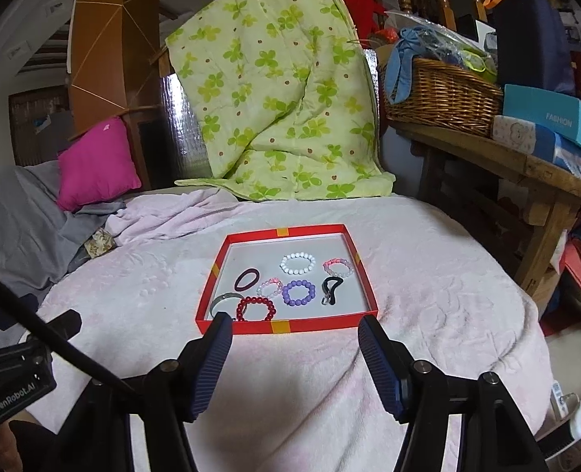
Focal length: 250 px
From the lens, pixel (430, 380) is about 6.3 cm away.
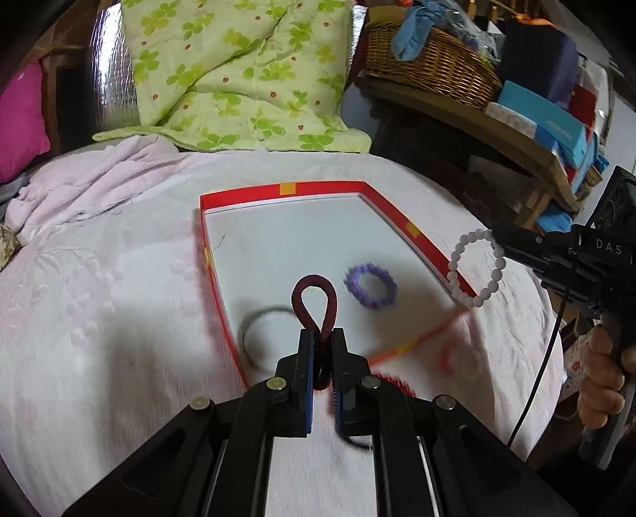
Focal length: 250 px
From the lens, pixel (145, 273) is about 22.0 cm away.
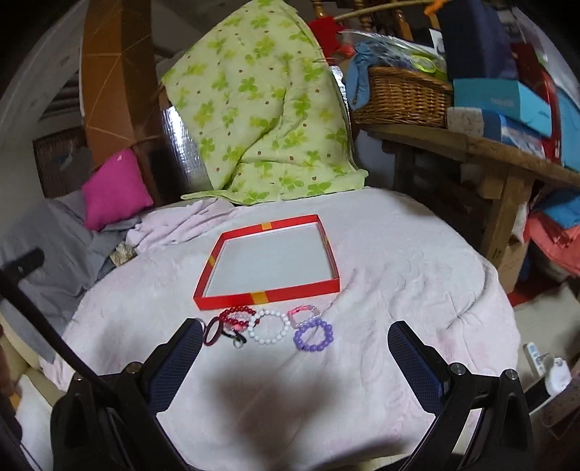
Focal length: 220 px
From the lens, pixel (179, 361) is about 7.9 cm away.
